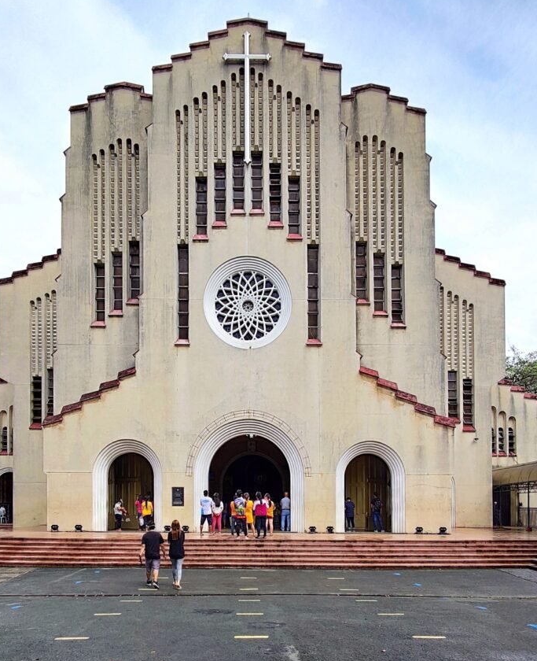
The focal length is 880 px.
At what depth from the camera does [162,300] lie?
3231 centimetres

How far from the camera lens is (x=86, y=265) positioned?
34.8 m

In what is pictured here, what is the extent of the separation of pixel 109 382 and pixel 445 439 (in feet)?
39.3

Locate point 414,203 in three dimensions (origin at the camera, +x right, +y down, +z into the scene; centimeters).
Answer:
(580, -504, 3507)

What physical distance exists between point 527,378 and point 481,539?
36.7 meters

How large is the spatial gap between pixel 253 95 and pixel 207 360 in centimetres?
1044

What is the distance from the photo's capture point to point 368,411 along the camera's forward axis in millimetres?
31249

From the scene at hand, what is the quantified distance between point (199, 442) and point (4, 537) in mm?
7269

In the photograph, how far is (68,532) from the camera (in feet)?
99.8

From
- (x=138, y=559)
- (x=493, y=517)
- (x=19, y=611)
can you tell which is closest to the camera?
(x=19, y=611)

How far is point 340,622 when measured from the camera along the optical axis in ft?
51.2

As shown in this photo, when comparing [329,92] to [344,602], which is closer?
[344,602]

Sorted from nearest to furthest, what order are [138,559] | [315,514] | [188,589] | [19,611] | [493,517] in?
[19,611] < [188,589] < [138,559] < [315,514] < [493,517]

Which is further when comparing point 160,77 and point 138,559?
point 160,77

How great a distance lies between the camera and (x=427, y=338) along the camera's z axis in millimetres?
34551

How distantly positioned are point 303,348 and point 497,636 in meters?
18.1

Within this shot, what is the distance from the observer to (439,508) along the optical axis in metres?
30.9

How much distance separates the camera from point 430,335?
3461cm

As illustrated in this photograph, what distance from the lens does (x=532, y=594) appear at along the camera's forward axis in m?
20.1

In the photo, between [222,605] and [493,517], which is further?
[493,517]

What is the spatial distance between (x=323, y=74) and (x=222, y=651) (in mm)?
25623

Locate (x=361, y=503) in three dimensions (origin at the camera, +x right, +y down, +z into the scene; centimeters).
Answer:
(353, 656, 3395)

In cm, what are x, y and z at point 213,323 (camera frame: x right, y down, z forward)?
(-201, -25, 3222)
